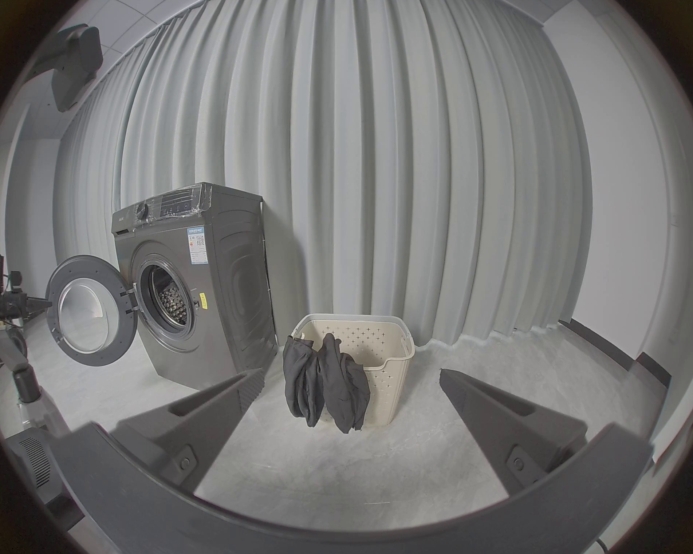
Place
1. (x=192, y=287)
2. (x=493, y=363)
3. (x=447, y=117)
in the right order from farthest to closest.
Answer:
(x=493, y=363)
(x=447, y=117)
(x=192, y=287)

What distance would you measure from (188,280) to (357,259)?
2.293 ft

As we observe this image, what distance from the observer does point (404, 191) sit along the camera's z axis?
31.56 inches

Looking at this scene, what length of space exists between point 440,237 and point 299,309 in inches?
33.73

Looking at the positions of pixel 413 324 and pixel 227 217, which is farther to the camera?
pixel 413 324

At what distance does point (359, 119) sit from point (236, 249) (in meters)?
0.77

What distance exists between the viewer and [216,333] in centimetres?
55.7

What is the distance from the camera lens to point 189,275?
50.3cm

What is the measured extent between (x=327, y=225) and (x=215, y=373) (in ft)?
2.73

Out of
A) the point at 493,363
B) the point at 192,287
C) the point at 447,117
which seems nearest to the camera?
the point at 192,287

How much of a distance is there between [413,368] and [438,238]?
2.235 ft

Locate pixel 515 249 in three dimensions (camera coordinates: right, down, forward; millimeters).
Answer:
(978, -157, 862)

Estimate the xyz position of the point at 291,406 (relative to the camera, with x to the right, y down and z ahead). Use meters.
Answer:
(-0.164, 0.390, 0.486)

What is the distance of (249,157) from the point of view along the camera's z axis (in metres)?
0.82

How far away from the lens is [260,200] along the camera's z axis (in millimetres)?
808

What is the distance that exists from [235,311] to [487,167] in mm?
1334

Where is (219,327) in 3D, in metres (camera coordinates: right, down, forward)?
(-0.427, 0.171, 0.550)

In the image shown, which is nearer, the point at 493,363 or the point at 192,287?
the point at 192,287

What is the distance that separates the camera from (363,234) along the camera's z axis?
33.83 inches

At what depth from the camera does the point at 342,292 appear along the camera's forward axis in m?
1.00

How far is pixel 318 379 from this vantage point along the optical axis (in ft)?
1.56

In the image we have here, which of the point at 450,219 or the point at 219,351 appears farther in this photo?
the point at 450,219

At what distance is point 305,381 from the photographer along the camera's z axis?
1.555 ft
